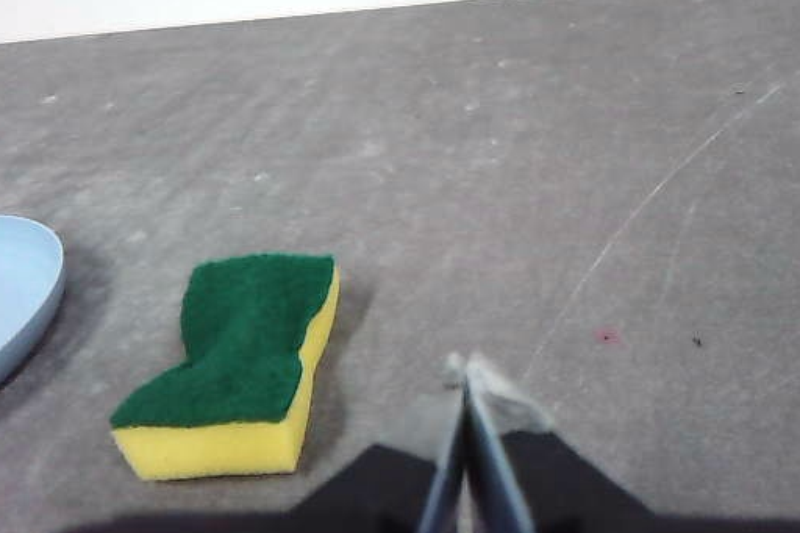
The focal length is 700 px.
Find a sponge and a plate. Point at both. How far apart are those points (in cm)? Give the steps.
Sponge: pixel (224, 414), depth ≈ 25.4 cm
Plate: pixel (8, 258), depth ≈ 40.6 cm
Difference in the image plane ≈ 18.3 cm
Depth difference = 40.6 − 25.4 = 15.2 cm
Total distance = √(difference in the image plane² + depth difference²) = √(18.3² + 15.2²) = 23.8 cm
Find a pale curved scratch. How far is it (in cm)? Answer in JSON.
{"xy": [778, 86], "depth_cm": 48.8}
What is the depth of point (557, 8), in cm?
70.1
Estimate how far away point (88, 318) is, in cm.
37.0
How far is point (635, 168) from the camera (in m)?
0.424
